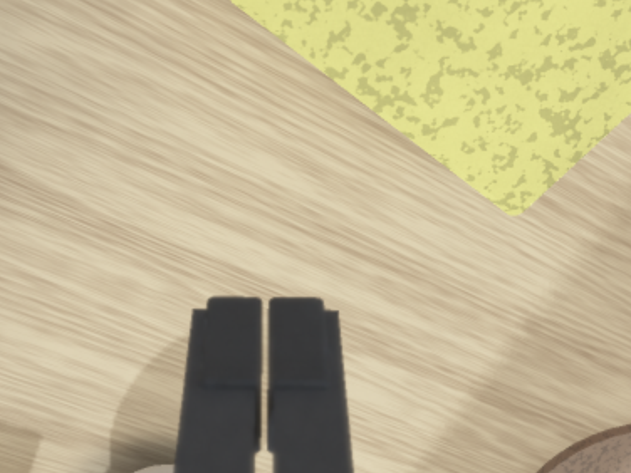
[INFO] depth to pixel (130, 22): 221 mm
[INFO] pixel (57, 334) distance from viewpoint: 274 mm
[INFO] measured depth of pixel (432, 259): 284 mm
[INFO] depth difference (pixel (519, 195) farther than pixel (328, 61)): 32 mm
[INFO] pixel (119, 337) observed depth: 279 mm
[INFO] measured depth of pixel (616, 299): 309 mm
